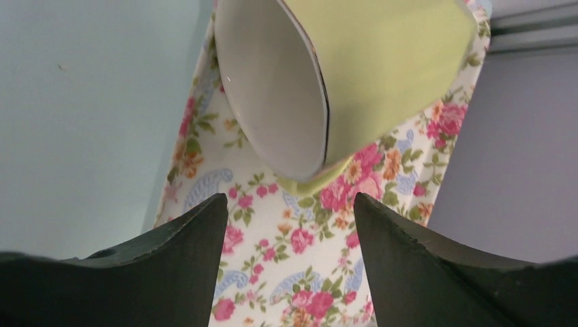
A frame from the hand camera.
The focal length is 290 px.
Q: Tell me the sideways distance I'd have to cover to line up with the floral tray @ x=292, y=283. Reply in plain English.
A: The left/right gap between the gripper fingers and the floral tray measures 1mm to the right.
Q: Distance from the end of the fingers to the mug, please. Reply in plain English.
A: The mug lies roughly 75mm from the fingertips.
